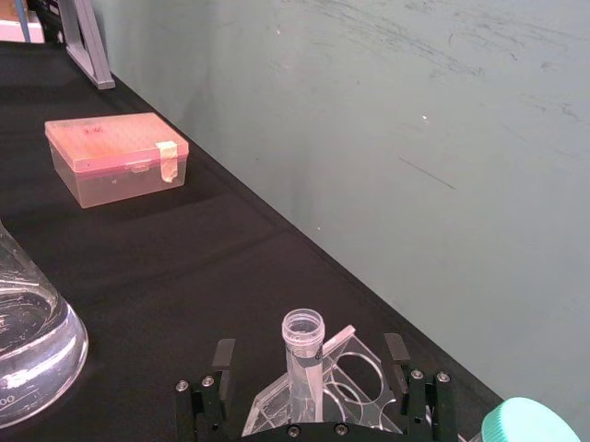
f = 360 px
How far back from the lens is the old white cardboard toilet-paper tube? not in frame
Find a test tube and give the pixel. (303,354)
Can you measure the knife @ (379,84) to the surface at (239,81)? knife not visible
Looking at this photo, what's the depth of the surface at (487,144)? roughly 22.0 inches
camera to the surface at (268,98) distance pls roughly 33.9 inches
